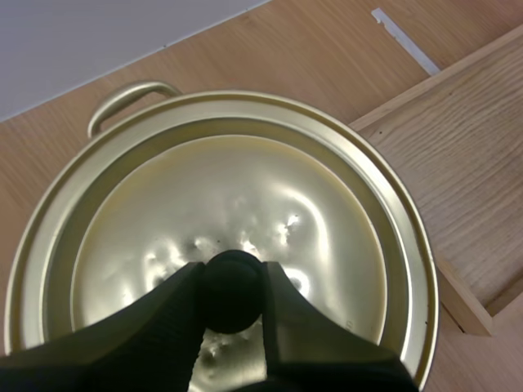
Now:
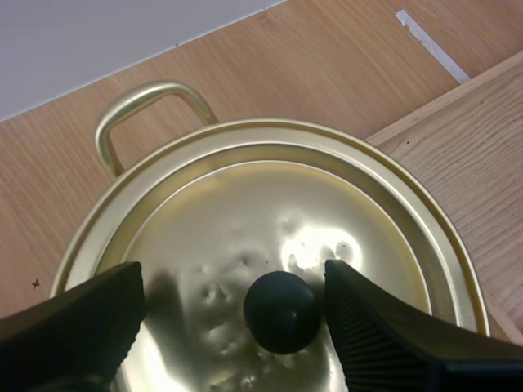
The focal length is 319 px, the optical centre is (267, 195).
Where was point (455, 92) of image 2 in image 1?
[426, 84]
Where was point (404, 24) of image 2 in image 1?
[379, 21]
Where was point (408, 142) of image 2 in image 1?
[380, 132]
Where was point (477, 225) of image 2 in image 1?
[444, 207]
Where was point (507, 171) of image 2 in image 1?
[473, 157]
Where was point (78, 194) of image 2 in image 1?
hidden
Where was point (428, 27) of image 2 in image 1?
[402, 23]
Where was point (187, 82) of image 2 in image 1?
[172, 81]
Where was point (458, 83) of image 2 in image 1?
[429, 76]
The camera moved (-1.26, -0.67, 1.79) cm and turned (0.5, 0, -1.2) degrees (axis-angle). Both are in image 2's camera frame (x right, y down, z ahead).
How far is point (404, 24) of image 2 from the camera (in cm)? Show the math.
In image 1: (379, 21)
Lens distortion: small
With the camera's turn undone = (379, 21) rotated by (-0.5, 0, 1.2) degrees = (382, 27)
Disparity in x = 382 − 404 = -22 px
Pixels from centre = 382 − 267 = 115 px
Depth = (focal length × move right − pixels from centre × move ahead) ÷ disparity = (319 × (-1.26) − 115 × 1.79) ÷ (-22) = (-401.94 − 205.85) ÷ (-22) = -607.79 ÷ (-22) = 27.6 cm
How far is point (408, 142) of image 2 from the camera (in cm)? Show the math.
In image 1: (380, 132)
Lens distortion: small
With the camera's turn undone = (380, 132) rotated by (-0.5, 0, 1.2) degrees = (381, 137)
Disparity in x = 381 − 408 = -27 px
Pixels from centre = 381 − 267 = 114 px
Depth = (focal length × move right − pixels from centre × move ahead) ÷ disparity = (319 × (-1.26) − 114 × 1.79) ÷ (-27) = (-401.94 − 204.06) ÷ (-27) = -606 ÷ (-27) = 22.4 cm
